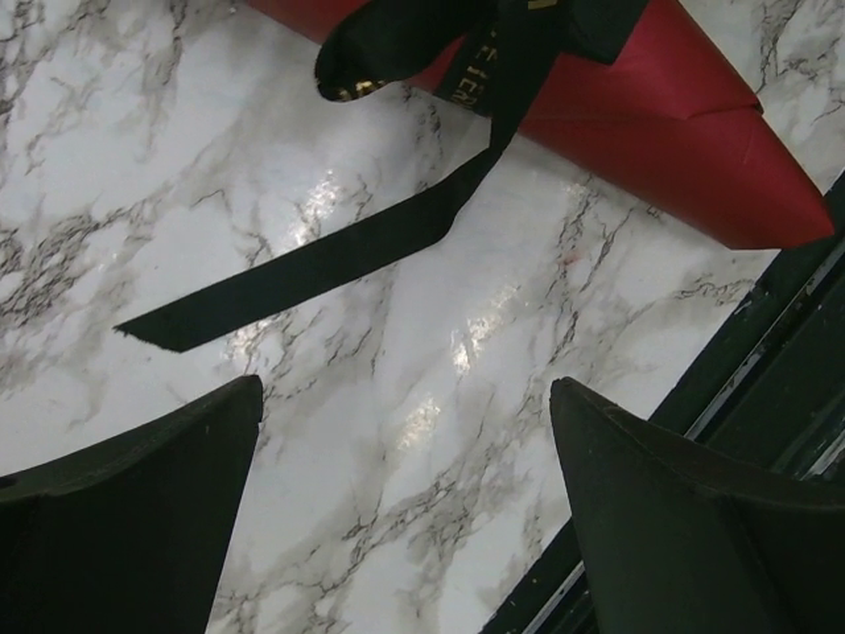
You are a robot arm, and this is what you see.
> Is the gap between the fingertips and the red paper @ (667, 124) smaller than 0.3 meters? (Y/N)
Y
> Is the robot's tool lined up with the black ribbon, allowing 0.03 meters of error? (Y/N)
N
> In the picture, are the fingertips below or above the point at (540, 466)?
above
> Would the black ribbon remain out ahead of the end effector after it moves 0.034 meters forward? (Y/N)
Y
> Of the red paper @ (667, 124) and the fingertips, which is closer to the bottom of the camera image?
the fingertips
